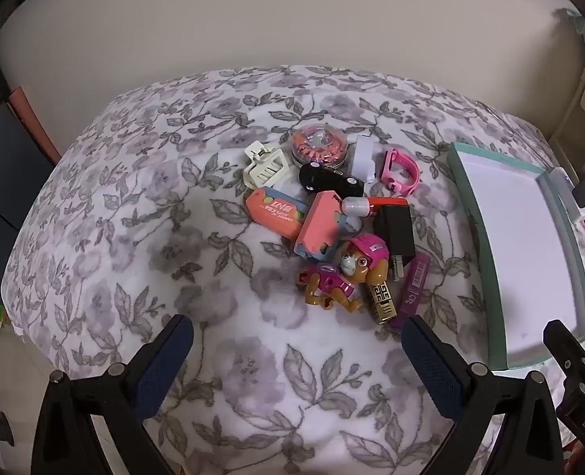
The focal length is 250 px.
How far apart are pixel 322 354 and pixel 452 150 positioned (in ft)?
0.997

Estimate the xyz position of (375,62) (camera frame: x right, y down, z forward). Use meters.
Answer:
(0.179, -0.387, 0.419)

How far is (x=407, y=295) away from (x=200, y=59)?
0.675m

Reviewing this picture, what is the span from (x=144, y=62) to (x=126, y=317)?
27.48 inches

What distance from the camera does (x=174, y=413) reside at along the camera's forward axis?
17.0cm

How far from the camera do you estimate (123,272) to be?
246 millimetres

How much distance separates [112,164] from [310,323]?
0.439 meters

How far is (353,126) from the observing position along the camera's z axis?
334mm

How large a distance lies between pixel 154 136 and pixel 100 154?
155 millimetres

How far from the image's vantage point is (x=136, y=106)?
1.548 ft

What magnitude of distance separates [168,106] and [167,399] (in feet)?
1.739

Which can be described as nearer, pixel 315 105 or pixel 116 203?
pixel 116 203

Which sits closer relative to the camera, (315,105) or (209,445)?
(209,445)

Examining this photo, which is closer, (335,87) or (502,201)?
(502,201)

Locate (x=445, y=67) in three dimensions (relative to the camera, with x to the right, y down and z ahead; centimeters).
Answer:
(33.7, -38.4, 37.2)

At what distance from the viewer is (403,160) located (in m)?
0.285

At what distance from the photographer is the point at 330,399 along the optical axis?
0.572 feet

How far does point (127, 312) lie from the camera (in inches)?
8.75

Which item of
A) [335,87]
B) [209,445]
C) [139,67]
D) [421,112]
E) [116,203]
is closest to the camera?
[209,445]

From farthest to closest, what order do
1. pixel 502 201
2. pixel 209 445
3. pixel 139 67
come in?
pixel 139 67
pixel 502 201
pixel 209 445

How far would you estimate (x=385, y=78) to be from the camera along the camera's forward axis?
1.361 ft

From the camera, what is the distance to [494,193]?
0.851 feet

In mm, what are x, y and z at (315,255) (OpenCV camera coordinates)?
(20, 15, 211)
